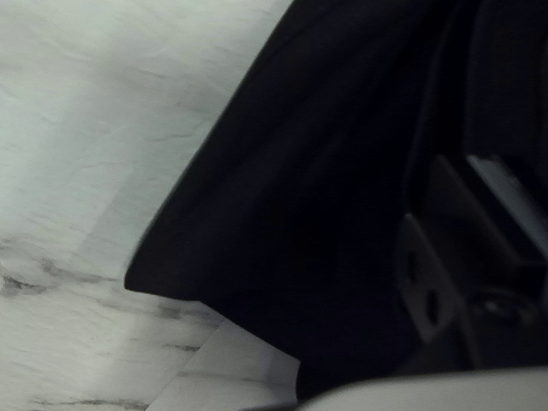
Operator: Give me the depth of the dark cloth located at (339, 144).
Robot: around 244 mm
Operator: Let me know the depth of the point at (185, 236).
Robot: around 242 mm
Operator: Who is nearer to the camera, the point at (227, 306) or the point at (112, 26)?
Robot: the point at (112, 26)
Operator: Could you estimate how far the point at (46, 247) is from the camera?
Robot: around 255 mm
Operator: Measure the straight-line distance from the point at (227, 306) to the point at (185, 236).
Robot: around 38 mm
Operator: What is the distance between the point at (19, 389) and the dark cloth located at (339, 144), measured point to point?
Robot: around 156 mm
